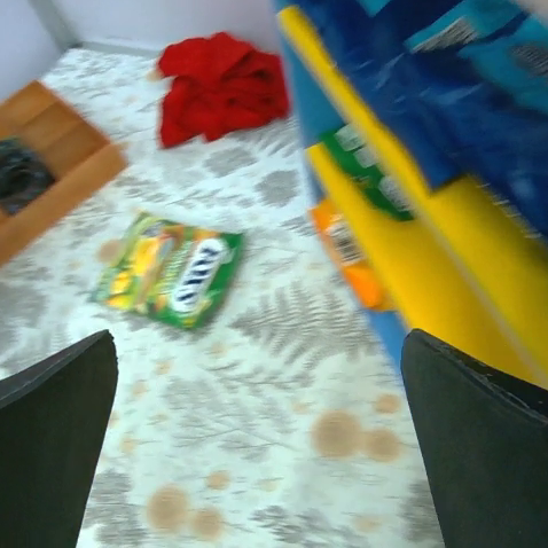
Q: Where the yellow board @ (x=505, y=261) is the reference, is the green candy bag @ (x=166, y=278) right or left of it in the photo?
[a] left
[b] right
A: [a]
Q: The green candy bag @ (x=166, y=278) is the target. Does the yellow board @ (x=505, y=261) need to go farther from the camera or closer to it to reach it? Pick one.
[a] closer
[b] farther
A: [b]
